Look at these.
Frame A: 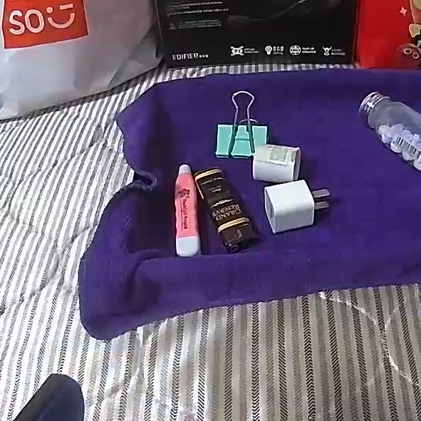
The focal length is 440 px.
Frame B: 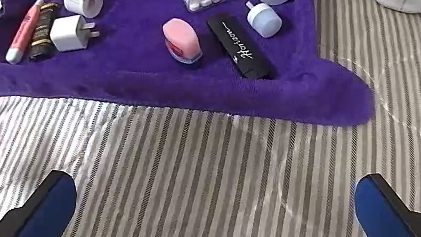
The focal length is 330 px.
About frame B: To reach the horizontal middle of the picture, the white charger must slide right.
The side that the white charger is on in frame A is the right.
